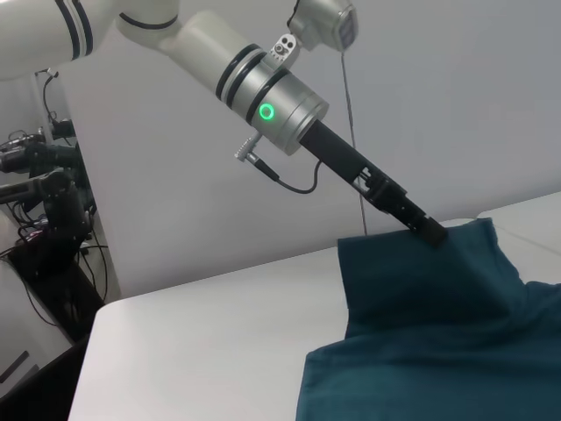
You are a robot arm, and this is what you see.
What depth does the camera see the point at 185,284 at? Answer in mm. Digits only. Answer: 807
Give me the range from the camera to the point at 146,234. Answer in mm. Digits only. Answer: 815
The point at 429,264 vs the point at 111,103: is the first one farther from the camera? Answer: No
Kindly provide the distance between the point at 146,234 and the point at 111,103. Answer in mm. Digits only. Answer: 201
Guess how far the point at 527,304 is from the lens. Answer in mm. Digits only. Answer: 552
